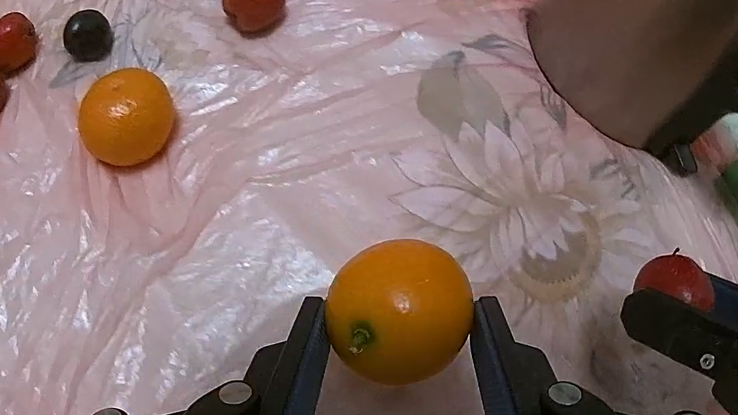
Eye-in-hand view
Operator: If they were exactly equal in size, which would fill more of the frame: the large round orange fruit at column 400, row 306 or the dark fruit at column 88, row 39?
Robot: the large round orange fruit
Operator: In normalised coordinates running from -1 at the left edge to +1 at the right edge, is the tall dark kettle's horizontal coordinate negative or positive?
Robot: positive
Operator: If I add a logo on one half, which half keeps it off the tall dark kettle, right or left?
Robot: left
Operator: If a cloth were dragged sideways across the view toward the right, which would be the final one it met, the dark fruit at column 88, row 39 or the large round orange fruit at column 400, row 306?
Robot: the large round orange fruit
Operator: If this were one lens of a stereo pair, which would show the smaller disparity between left and right images: the tall dark kettle or the large round orange fruit at column 400, row 306?
Robot: the tall dark kettle
Operator: If the robot exchanged the positions of the dark fruit at column 88, row 39 and the large round orange fruit at column 400, row 306, would the dark fruit at column 88, row 39 appear on the right or left of the large round orange fruit at column 400, row 306?
Robot: right
